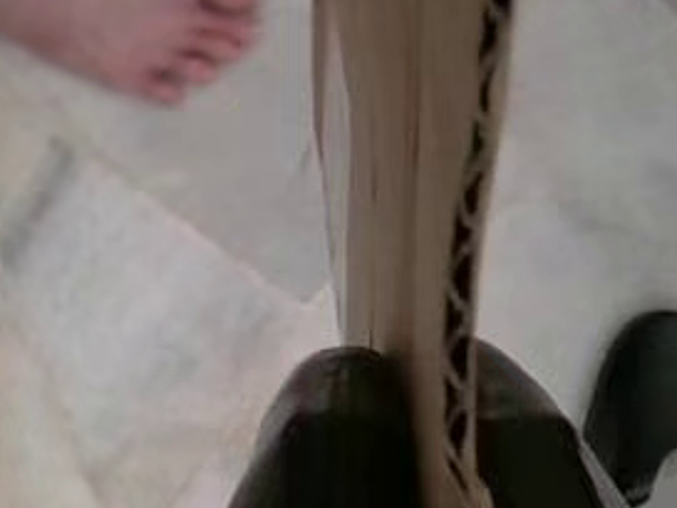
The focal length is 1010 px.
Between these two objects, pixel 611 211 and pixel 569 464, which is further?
pixel 611 211

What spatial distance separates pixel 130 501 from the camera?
0.670 m

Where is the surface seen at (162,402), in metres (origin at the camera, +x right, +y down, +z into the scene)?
(-0.118, 0.100, 0.668)

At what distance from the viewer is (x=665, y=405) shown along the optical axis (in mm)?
597

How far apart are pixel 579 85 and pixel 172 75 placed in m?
0.261

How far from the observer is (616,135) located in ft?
2.040

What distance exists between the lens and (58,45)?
2.164 feet

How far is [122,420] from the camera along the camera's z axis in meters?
0.672

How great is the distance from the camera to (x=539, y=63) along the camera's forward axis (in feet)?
2.071

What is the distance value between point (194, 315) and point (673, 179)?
0.317 meters

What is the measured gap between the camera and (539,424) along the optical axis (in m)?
0.073

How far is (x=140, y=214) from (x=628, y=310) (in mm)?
324

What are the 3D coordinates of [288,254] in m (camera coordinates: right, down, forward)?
(-0.032, 0.000, 0.656)

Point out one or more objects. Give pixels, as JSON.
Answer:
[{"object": "cardboard scrap", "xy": [415, 38]}]

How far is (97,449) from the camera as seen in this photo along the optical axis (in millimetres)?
674

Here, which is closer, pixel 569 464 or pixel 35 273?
pixel 569 464

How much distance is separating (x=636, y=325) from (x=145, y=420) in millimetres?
326
